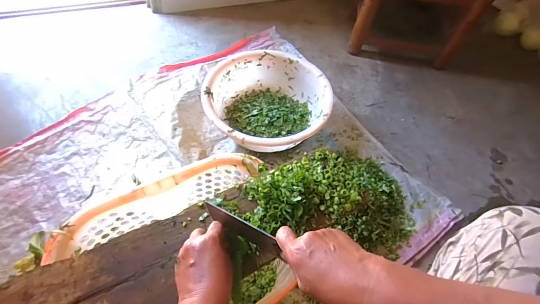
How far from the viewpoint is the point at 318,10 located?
4.279 ft

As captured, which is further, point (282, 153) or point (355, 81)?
point (355, 81)

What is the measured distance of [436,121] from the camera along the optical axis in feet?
3.245

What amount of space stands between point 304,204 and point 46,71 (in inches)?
40.62

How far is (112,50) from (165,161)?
1.933 feet

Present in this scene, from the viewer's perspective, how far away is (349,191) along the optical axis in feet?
1.776

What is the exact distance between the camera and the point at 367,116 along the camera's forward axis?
99.6cm

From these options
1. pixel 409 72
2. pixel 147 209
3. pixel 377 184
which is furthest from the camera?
pixel 409 72

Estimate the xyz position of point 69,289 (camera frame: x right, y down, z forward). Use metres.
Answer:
(-0.287, 0.197, 0.432)

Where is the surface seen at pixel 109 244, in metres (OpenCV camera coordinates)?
(-0.245, 0.142, 0.461)

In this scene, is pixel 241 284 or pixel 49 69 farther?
pixel 49 69

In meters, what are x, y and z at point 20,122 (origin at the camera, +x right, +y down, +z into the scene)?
(-0.748, -0.089, 0.906)

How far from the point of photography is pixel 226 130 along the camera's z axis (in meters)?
0.777

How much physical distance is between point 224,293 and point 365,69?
0.997 metres

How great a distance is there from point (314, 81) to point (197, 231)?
2.080 feet

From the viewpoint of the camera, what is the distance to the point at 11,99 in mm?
941

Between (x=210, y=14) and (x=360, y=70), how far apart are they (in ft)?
2.213

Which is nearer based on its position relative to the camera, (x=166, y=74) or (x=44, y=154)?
(x=44, y=154)

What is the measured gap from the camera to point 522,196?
0.875 meters

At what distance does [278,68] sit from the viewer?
0.980 meters

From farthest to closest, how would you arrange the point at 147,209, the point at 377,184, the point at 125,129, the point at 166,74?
the point at 166,74 → the point at 125,129 → the point at 377,184 → the point at 147,209

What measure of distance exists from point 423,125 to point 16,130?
1.250 metres

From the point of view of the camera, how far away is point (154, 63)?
3.469 feet
